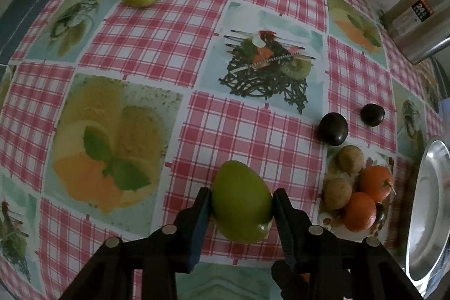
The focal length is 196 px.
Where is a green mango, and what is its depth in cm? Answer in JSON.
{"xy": [242, 200], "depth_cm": 10.6}
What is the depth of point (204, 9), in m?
0.166
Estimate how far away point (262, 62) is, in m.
0.167
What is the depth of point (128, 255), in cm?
6.3
